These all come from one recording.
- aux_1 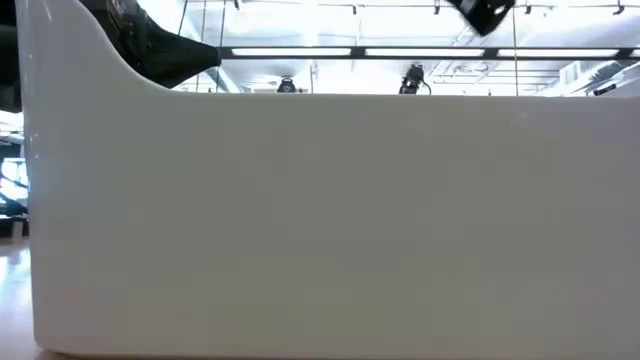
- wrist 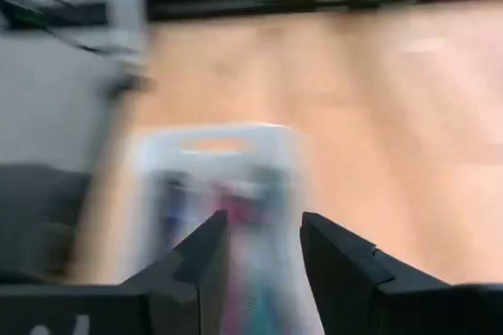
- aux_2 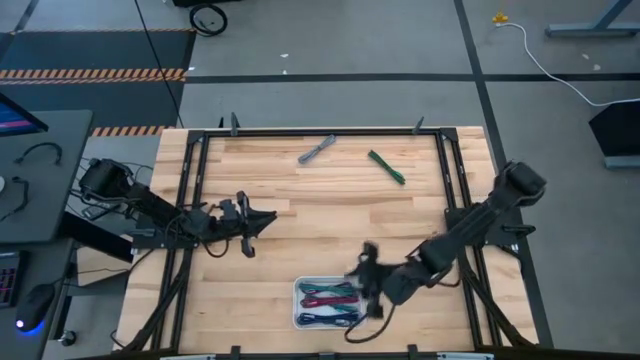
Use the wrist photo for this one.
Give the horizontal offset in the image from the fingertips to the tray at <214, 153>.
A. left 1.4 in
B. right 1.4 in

A

